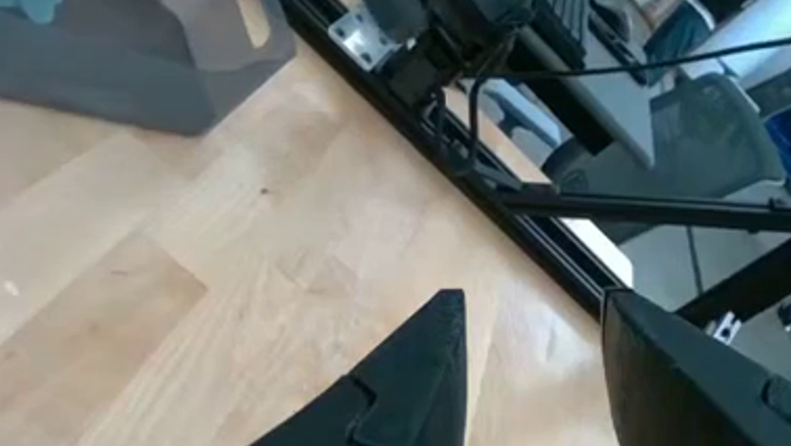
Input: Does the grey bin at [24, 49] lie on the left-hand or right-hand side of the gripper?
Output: left
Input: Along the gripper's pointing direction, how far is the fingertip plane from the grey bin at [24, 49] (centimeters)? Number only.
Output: 21.6
